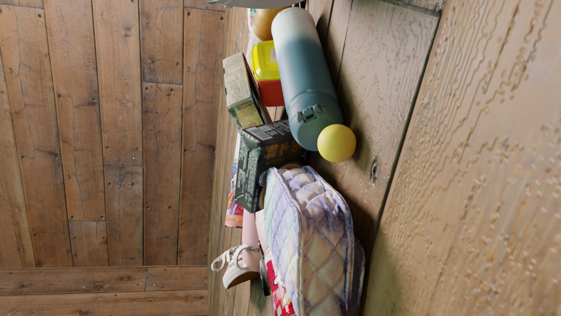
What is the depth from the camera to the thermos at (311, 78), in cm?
51.0
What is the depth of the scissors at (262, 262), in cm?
72.7
